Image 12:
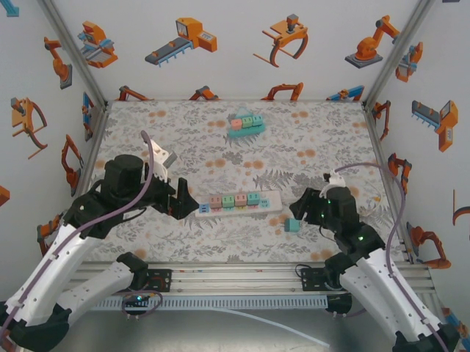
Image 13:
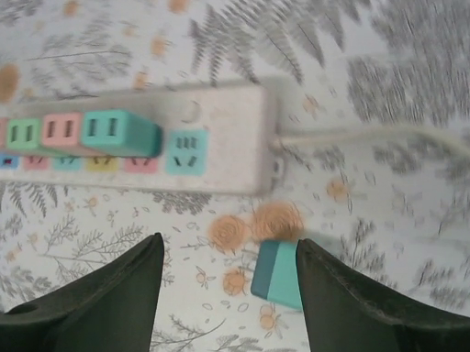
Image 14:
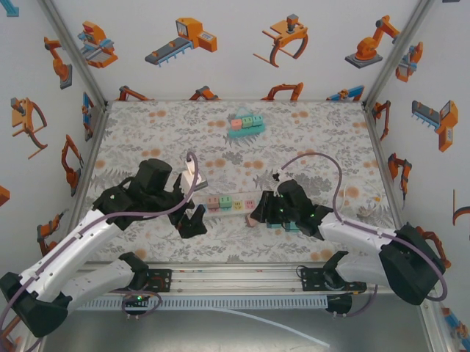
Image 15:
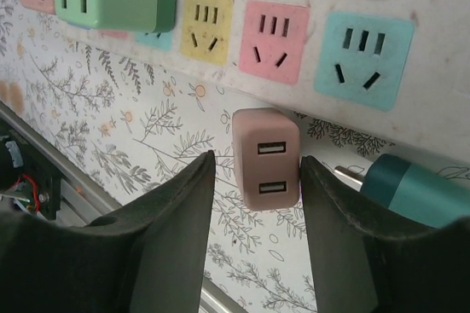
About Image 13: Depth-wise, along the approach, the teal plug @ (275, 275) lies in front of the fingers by 35 mm.
